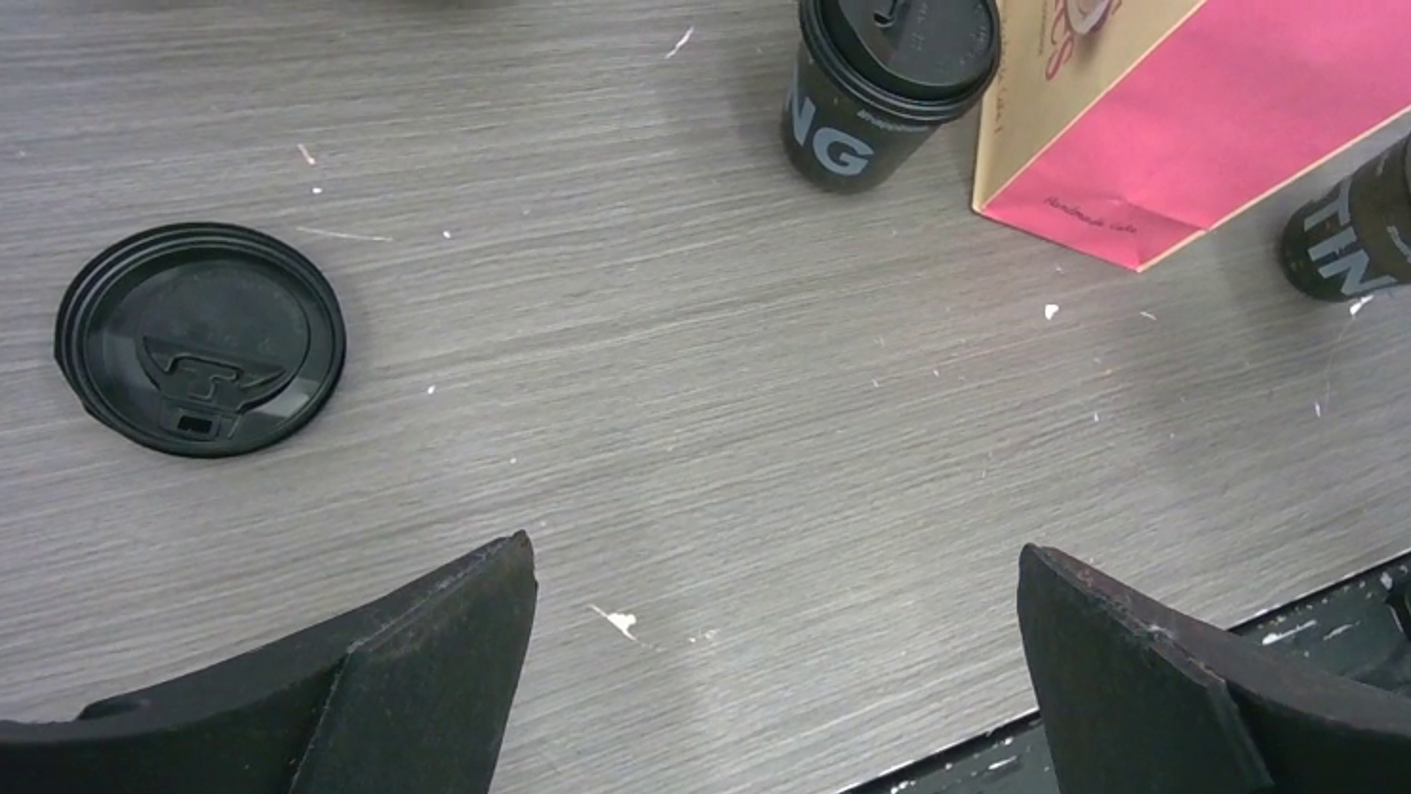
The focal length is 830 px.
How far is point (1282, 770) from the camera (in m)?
0.071
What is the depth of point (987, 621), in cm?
39.8
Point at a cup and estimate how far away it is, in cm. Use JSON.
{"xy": [897, 58], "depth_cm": 32.9}
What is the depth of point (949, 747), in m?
0.383
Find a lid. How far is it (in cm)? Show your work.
Pixel: (202, 328)
Opposite edges: (199, 223), (199, 456)
Size in pixels = 456 - 223 = 233 px
Actual size: about 9.2 cm
Depth = focal length * actual size / size in pixels = 830 * 9.2 / 233 = 32.8 cm
